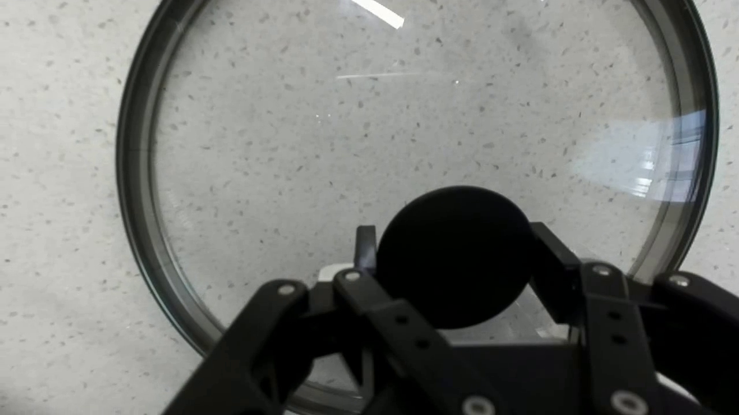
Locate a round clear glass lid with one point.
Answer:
(403,132)

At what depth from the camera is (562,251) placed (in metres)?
0.138

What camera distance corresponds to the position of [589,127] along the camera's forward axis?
0.206m

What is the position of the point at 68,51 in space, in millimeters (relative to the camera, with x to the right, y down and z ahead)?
(-129, -64, 179)

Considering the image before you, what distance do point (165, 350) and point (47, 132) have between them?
12.7 cm

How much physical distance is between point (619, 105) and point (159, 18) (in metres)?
0.210

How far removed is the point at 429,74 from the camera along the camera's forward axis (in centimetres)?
19.2

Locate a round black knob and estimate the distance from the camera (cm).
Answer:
(456, 283), 15.1 cm

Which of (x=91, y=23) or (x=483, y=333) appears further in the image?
(x=483, y=333)

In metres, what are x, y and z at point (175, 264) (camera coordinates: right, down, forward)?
(-0.101, 0.032, 0.215)

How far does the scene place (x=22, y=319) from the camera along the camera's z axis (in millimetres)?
222

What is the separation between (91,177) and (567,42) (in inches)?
9.04

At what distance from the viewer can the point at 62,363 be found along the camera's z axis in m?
0.234

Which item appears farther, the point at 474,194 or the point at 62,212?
the point at 62,212

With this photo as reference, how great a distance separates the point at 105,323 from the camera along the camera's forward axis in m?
0.227

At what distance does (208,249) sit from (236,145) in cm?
5.7

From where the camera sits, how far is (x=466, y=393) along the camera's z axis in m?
0.071

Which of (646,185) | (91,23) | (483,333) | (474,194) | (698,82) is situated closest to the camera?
(474,194)

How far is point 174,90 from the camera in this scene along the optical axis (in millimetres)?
187
